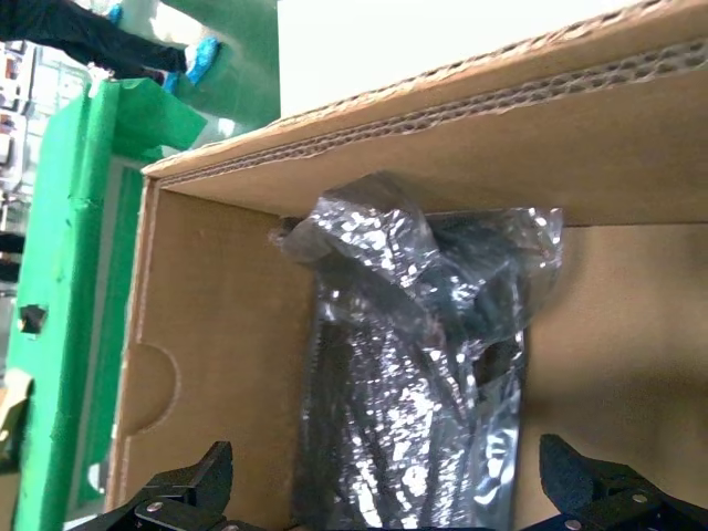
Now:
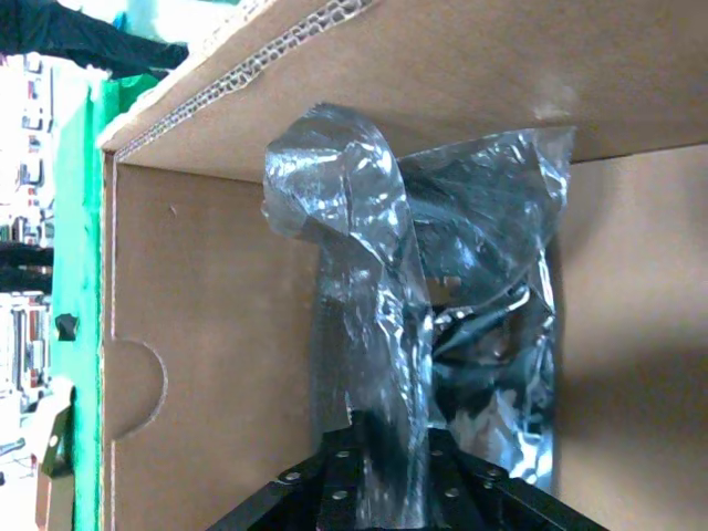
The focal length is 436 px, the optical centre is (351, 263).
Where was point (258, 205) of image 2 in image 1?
[274, 234]
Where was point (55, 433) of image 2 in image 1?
[6, 427]
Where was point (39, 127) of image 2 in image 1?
[13, 108]
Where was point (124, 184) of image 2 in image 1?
[163, 207]
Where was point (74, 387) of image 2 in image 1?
[33, 381]
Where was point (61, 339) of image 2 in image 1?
[24, 330]
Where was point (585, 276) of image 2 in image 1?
[551, 324]
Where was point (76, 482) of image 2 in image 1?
[23, 481]
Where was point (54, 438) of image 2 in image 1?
[4, 433]
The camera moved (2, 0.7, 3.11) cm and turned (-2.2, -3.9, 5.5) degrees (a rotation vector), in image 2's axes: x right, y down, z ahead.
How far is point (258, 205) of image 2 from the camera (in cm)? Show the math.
In image 1: (274, 234)
Lens distortion: small
With the camera's turn undone = (274, 234) rotated by (2.2, 3.9, -5.5) degrees = (301, 224)
Parallax in x = 301 - 258 = 43 px
Pixels from centre = 301 - 351 = -50 px
Depth = (focal length * move right - pixels from centre * move ahead) / parallax = (436 * 2 - (-50) * 3.11) / 43 = (872 - (-155.5)) / 43 = 1027.5 / 43 = 23.9 cm
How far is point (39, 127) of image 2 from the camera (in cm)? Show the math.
In image 1: (13, 108)
Lens distortion: small
With the camera's turn undone = (13, 108) rotated by (2.2, 3.9, -5.5) degrees = (41, 128)
Parallax in x = 41 - 39 = 2 px, too small to triangulate
Depth: about 582.2 cm
